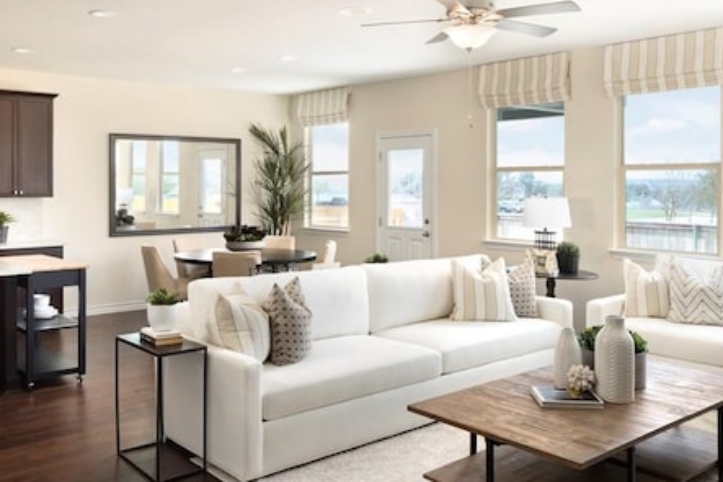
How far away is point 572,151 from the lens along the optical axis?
6.60m

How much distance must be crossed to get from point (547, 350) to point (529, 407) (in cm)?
192

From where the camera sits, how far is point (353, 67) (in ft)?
23.8

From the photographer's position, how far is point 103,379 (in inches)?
202

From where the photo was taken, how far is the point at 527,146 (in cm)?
701

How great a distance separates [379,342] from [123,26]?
9.92 feet

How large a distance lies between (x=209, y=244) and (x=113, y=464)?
513cm

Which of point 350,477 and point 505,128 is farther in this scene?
point 505,128

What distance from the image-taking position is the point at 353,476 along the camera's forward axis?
3454mm

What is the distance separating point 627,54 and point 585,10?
1.27 meters

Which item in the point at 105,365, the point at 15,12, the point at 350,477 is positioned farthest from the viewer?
the point at 105,365

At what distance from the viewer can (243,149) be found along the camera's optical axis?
9038mm

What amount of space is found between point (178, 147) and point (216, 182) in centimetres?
67

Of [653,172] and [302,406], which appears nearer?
[302,406]

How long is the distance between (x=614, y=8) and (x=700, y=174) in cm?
171

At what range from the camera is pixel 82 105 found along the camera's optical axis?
7614 mm

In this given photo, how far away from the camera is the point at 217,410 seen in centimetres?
346

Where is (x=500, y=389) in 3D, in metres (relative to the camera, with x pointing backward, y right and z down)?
(-3.49, 0.67, 0.72)

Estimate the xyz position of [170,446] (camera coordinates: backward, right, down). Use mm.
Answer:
(-3770, -1028, 1107)

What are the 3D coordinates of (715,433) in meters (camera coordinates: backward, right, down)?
(-4.02, 1.92, 1.05)

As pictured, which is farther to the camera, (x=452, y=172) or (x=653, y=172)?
(x=452, y=172)

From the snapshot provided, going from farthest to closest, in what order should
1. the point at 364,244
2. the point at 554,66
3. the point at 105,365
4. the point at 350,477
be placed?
the point at 364,244, the point at 554,66, the point at 105,365, the point at 350,477

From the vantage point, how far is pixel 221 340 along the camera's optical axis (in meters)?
3.60
